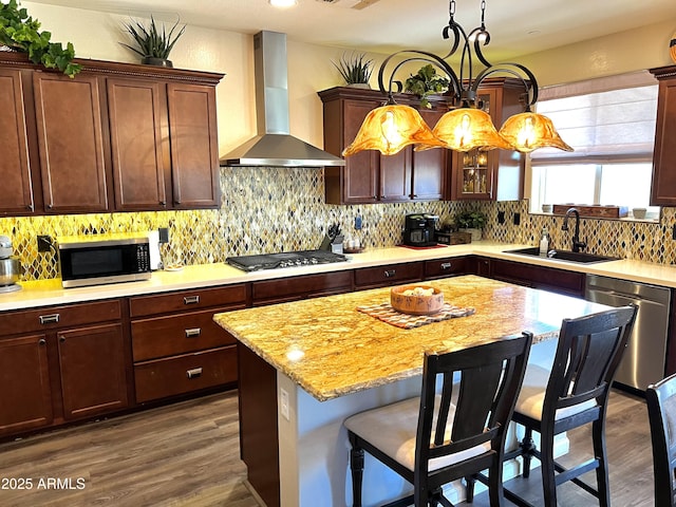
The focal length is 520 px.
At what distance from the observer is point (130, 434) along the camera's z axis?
331cm

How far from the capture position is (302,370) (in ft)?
6.18

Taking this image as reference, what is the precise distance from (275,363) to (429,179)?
11.5 feet

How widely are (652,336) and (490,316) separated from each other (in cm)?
175

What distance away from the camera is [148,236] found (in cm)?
365

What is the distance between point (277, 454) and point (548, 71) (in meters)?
4.26

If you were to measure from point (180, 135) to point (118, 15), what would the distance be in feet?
3.15

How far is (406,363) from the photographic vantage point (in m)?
1.94

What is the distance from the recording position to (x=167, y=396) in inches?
144

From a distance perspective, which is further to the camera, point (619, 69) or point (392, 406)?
point (619, 69)

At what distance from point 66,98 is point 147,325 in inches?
61.6

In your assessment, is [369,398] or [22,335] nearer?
[369,398]

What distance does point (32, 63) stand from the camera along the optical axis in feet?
10.5

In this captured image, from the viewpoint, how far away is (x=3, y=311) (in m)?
3.03

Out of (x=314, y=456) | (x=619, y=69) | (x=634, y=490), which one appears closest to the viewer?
(x=314, y=456)

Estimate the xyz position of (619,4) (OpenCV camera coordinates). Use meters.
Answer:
(1.94, -1.71, 3.55)

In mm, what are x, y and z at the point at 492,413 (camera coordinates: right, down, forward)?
(564, 583, 1882)

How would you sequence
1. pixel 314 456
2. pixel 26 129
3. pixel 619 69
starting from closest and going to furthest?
pixel 314 456, pixel 26 129, pixel 619 69

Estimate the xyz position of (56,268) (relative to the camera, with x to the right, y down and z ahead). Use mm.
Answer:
(-2041, 111, 3744)

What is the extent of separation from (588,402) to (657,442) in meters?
0.87

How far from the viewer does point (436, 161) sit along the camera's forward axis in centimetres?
511

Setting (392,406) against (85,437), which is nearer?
(392,406)

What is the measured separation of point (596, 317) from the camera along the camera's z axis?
6.48ft
